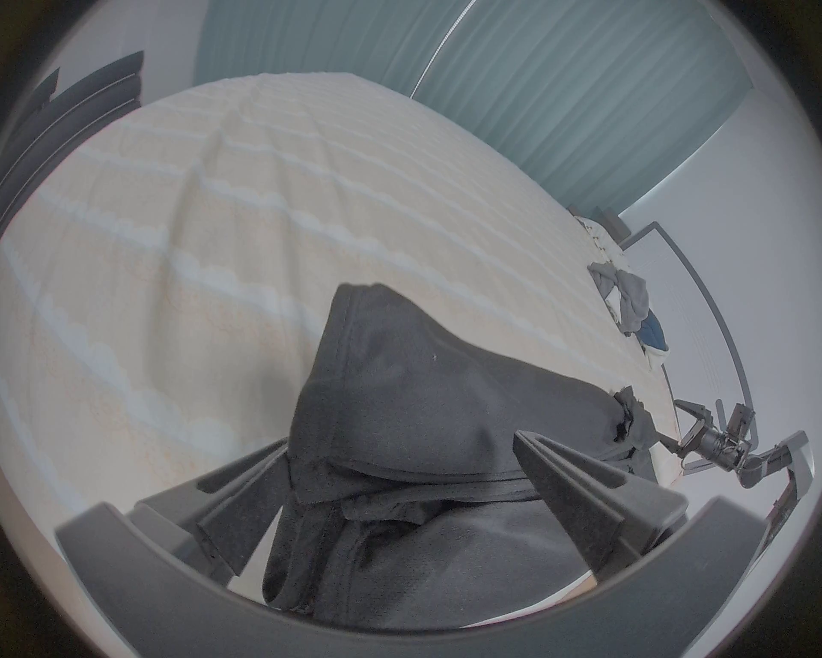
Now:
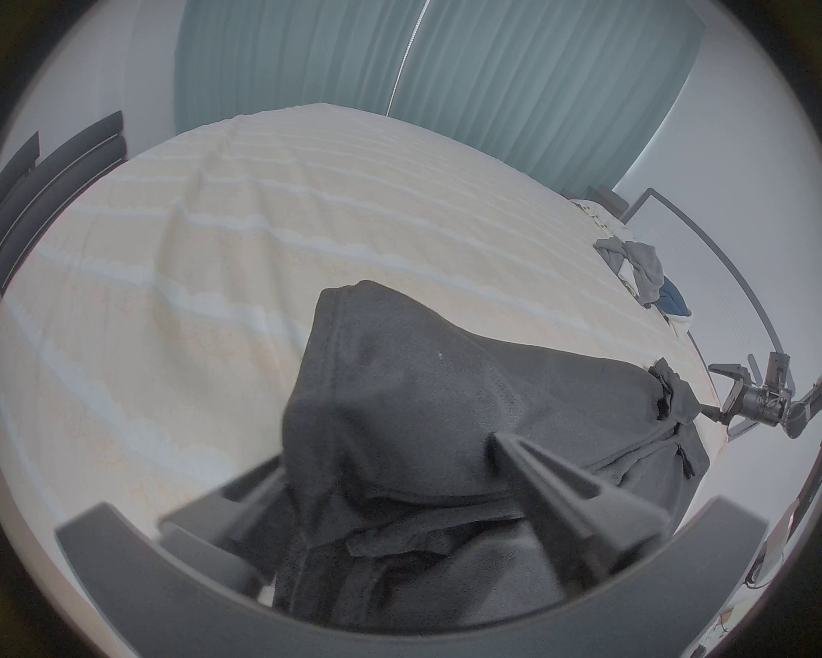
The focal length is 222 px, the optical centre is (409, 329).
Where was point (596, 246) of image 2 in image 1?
[590, 268]
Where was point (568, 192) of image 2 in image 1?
[575, 208]
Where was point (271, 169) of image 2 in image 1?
[292, 141]
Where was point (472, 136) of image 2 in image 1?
[493, 134]
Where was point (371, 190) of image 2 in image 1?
[388, 181]
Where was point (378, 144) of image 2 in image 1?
[400, 130]
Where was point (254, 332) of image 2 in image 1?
[270, 314]
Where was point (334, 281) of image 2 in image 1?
[347, 273]
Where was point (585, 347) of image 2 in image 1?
[559, 365]
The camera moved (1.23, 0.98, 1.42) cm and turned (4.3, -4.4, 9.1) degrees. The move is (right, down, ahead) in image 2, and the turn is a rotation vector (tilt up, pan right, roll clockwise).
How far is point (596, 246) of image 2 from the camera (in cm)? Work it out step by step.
Match in image 1: (590, 268)
Lens distortion: too large to triangulate
Depth by eye ≈ 49.9 cm
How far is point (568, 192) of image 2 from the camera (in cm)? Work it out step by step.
Match in image 1: (575, 208)
Lens distortion: too large to triangulate
Depth by eye ≈ 128.8 cm
